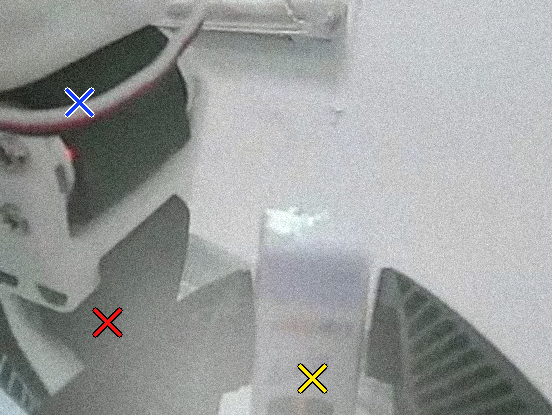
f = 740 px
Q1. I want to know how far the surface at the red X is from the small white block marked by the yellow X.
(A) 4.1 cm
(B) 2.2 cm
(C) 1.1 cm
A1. (A) 4.1 cm

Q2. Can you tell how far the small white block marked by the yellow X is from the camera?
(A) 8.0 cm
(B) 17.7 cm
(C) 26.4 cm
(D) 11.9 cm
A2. (D) 11.9 cm

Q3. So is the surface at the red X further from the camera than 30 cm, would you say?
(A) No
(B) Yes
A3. (A) No

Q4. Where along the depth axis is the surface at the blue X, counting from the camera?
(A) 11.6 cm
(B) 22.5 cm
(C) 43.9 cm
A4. (A) 11.6 cm

